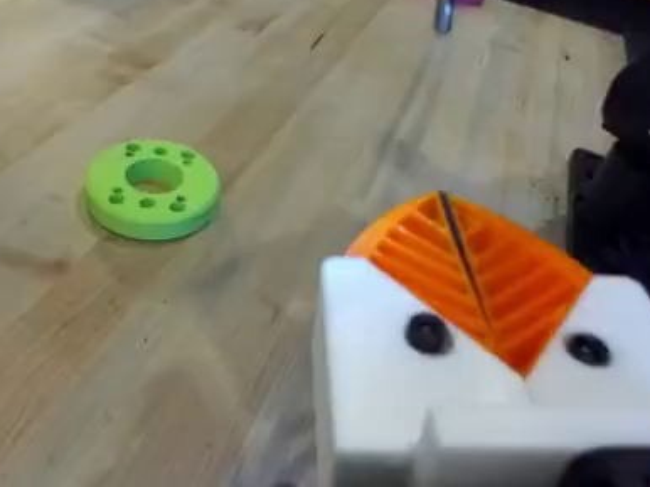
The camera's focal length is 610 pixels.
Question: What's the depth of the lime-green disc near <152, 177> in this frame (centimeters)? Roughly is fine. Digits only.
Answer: 42

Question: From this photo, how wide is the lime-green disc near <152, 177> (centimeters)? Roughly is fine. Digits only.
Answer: 8

